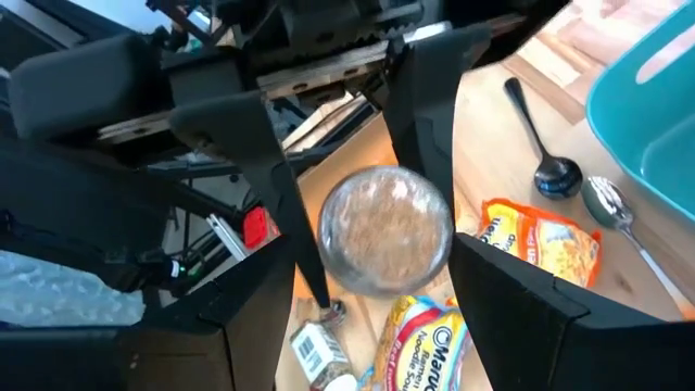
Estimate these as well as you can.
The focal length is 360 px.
1. Sweeping your gaze from the left side of the picture, which of the orange snack packet @ [527, 231] or the small jar @ [324, 362] would you notice later?
the orange snack packet
2. From the camera's view, to catch the orange snack packet @ [527, 231] before it topples sideways into the small jar @ [324, 362], put the support on its right or left side?
left
